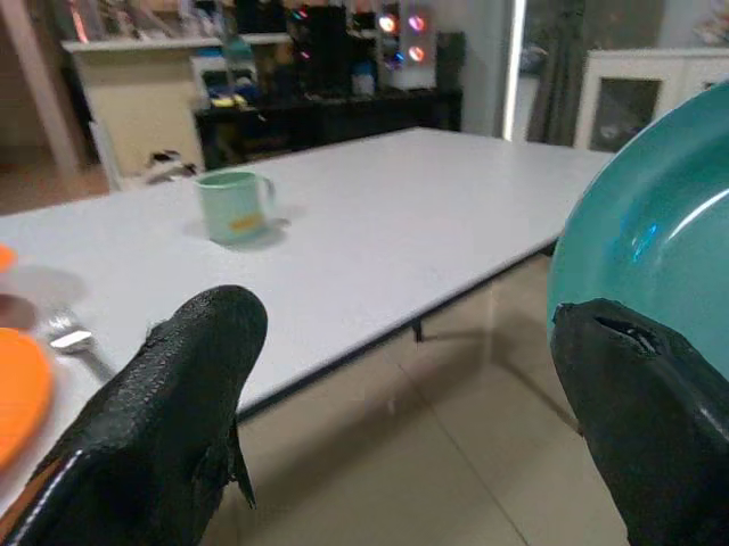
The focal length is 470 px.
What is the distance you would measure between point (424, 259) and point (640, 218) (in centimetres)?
31.7

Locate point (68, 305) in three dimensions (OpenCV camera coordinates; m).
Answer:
(-0.292, 0.034, 0.454)

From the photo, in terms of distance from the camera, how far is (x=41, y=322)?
425 millimetres

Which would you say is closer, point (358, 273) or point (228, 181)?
point (358, 273)

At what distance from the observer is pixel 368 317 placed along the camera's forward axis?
0.407 metres

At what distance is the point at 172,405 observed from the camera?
64 mm

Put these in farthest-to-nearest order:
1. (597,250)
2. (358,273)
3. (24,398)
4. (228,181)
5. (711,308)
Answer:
(228,181) → (358,273) → (24,398) → (597,250) → (711,308)

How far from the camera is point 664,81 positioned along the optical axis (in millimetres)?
1204

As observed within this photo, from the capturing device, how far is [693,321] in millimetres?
176

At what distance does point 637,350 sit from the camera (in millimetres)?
73

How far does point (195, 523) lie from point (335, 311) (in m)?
0.352

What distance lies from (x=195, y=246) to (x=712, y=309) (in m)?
0.531

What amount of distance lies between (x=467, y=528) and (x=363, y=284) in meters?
0.659

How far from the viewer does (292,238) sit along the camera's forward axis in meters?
0.579

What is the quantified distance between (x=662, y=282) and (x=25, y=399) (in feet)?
1.242

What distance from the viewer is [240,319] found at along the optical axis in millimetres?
86

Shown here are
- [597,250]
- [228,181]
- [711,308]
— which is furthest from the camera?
[228,181]

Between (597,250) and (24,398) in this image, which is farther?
(24,398)

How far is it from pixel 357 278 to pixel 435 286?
8.0cm

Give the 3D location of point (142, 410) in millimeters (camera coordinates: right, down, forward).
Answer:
(-29, 18, 61)

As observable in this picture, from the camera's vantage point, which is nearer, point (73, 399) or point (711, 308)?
point (711, 308)

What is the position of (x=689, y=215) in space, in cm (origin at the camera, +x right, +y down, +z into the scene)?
(12.6, -2.1, 18.1)

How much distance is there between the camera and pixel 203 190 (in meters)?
0.548
